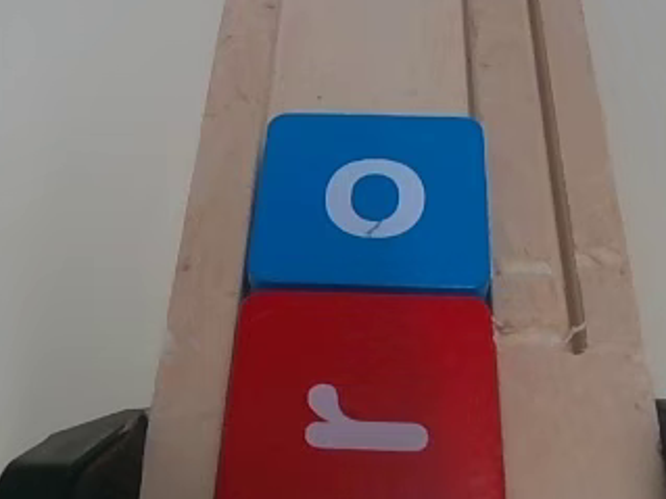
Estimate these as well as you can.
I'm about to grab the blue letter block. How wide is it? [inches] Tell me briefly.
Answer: Approximately 1.2 inches.
